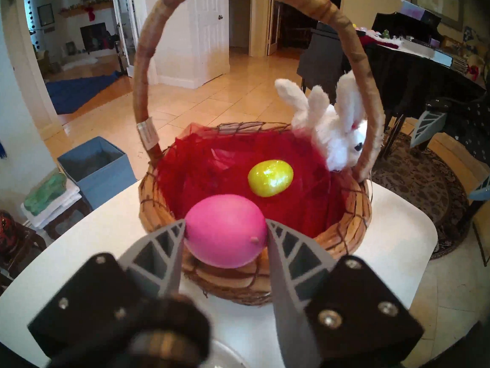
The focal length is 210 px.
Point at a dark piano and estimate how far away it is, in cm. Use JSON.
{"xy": [415, 69], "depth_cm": 69.6}
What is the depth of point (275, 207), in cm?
20.0
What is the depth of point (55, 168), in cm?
110.1
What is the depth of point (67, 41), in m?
3.893
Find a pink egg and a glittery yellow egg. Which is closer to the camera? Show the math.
Pink egg: pixel (226, 230), depth: about 11.0 cm
Glittery yellow egg: pixel (270, 173), depth: about 19.1 cm
Depths: 11.0 < 19.1
Closer: pink egg
